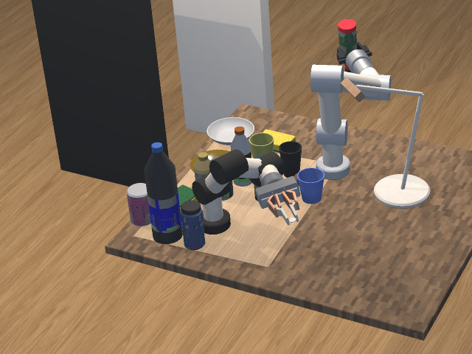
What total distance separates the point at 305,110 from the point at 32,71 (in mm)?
1435

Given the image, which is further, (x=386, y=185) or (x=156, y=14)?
(x=156, y=14)

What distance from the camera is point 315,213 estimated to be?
362.8cm

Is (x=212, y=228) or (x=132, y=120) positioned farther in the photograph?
(x=132, y=120)

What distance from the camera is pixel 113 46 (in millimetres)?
4792

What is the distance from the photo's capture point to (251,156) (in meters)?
3.73

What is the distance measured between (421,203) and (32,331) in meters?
1.59

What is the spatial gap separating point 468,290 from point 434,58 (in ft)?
5.79

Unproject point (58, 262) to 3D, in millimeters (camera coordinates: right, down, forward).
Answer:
(-688, 333, 4765)

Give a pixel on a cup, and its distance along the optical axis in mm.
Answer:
[290, 157], 3736 mm

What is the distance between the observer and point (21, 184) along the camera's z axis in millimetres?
5247

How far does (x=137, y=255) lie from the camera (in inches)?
138.58

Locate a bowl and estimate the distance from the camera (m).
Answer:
(226, 129), 4.040 m

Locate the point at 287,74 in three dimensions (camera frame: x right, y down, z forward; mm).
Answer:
(249, -493, 5889)

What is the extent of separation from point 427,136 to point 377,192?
174.3cm

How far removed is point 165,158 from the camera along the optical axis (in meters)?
3.43

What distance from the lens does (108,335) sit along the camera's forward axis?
14.389 ft

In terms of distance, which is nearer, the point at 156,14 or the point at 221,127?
the point at 221,127

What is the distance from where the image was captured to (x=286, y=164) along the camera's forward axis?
3.76 m
